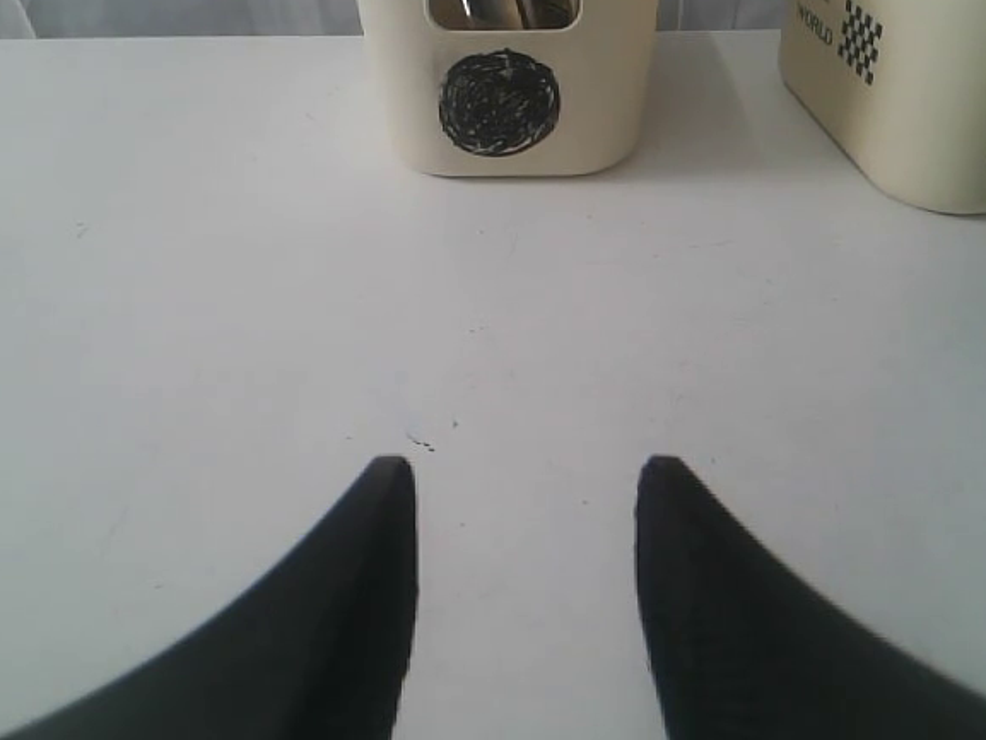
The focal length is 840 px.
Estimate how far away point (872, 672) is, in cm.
6.8
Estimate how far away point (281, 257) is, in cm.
44.1
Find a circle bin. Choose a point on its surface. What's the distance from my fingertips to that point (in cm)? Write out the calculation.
Where the fingertips would meet: pixel (527, 516), depth ≈ 12.0 cm
Circle bin: pixel (481, 103), depth ≈ 45.8 cm
Ahead = object depth − fingertip depth = 45.8 − 12.0 = 33.8 cm
Right of the fingertips ≈ -2.1 cm
Down from the fingertips ≈ -13.5 cm
Distance = √(ahead² + right² + down²) = √(33.8² + (-2.1)² + (-13.5)²) = 36.5 cm
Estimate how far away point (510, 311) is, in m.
0.399
